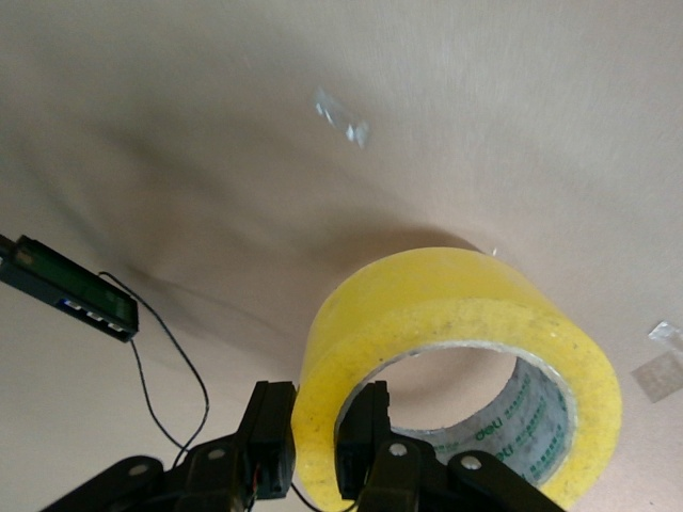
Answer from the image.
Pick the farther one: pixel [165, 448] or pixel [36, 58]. Pixel [165, 448].
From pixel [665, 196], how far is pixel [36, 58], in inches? 11.0in.
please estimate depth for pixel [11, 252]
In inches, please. 6.2in.
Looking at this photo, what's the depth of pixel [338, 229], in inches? 7.8in.
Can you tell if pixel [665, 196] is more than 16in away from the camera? No.
